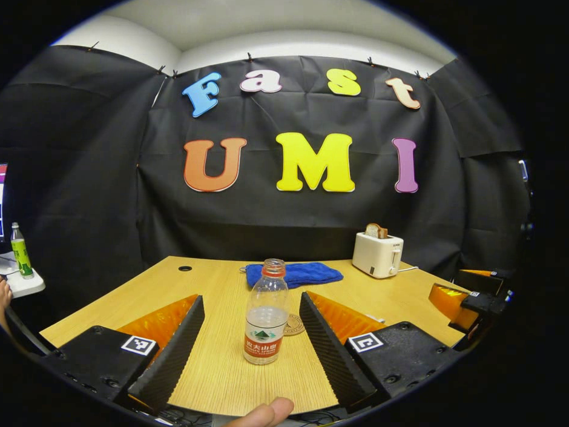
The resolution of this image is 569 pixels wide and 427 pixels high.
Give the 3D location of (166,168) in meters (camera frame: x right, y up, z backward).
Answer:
(-0.540, 0.244, -0.749)

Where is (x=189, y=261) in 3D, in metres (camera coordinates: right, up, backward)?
(-0.383, -0.226, -0.694)

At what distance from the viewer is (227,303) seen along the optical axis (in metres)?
0.41

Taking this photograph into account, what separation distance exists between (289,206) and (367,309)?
1.751ft

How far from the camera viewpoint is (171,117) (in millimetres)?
766

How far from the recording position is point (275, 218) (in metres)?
0.79

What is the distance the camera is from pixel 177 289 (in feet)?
1.45

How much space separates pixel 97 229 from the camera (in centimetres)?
49.4

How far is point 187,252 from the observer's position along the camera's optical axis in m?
0.78

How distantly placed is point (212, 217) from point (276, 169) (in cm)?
36.3

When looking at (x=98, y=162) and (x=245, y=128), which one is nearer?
(x=98, y=162)

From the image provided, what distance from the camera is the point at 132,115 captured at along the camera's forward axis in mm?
613

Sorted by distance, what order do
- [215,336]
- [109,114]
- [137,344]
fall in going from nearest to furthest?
[137,344], [215,336], [109,114]

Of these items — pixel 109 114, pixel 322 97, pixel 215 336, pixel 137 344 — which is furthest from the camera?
pixel 322 97

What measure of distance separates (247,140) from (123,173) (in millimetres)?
613

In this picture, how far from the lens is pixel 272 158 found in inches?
31.47

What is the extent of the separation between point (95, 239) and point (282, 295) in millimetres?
794

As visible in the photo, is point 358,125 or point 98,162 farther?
point 358,125

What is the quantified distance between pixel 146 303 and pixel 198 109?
99.7cm

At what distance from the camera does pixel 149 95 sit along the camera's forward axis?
0.69 meters

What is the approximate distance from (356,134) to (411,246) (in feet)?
2.17

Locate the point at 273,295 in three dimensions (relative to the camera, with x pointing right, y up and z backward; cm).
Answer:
(-0.9, -11.0, -20.7)

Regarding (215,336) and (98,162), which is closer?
(215,336)
